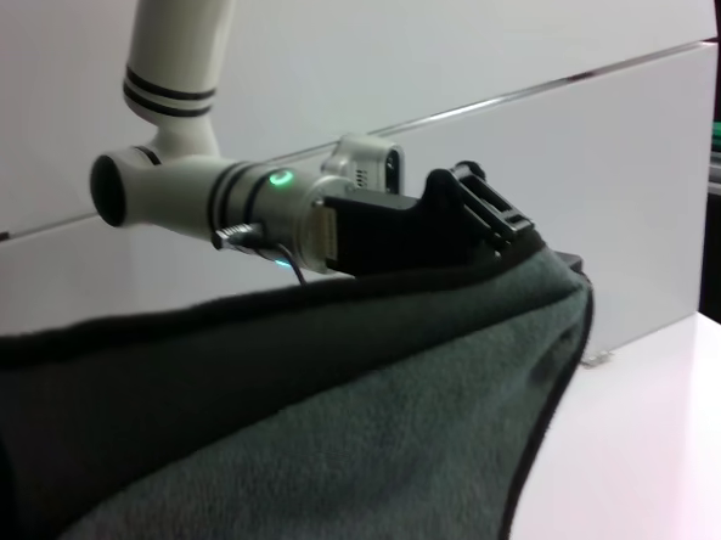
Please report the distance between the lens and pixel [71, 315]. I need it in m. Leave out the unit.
0.651
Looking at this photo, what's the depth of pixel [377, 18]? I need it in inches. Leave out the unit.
27.1
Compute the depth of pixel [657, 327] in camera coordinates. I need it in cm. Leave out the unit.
100.0
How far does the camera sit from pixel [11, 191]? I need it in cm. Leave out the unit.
60.2
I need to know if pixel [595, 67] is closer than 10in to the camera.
no
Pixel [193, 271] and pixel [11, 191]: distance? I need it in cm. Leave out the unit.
16.7
